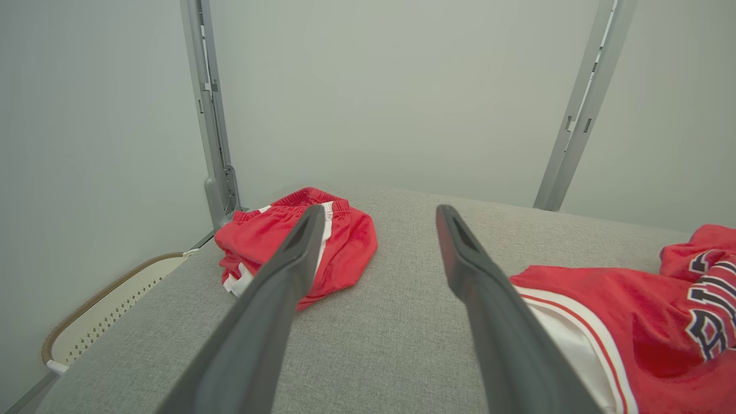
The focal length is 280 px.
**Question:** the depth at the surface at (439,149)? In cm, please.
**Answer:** That's 77.5 cm.

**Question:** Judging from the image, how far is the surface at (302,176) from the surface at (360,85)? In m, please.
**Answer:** The distance is about 0.330 m.

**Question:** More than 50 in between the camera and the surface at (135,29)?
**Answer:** No

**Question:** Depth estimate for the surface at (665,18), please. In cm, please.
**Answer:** 56.0 cm, roughly.

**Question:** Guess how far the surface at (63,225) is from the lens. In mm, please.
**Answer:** It's roughly 444 mm from the lens.

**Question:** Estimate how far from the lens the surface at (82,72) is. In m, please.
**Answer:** Somewhere near 0.443 m.

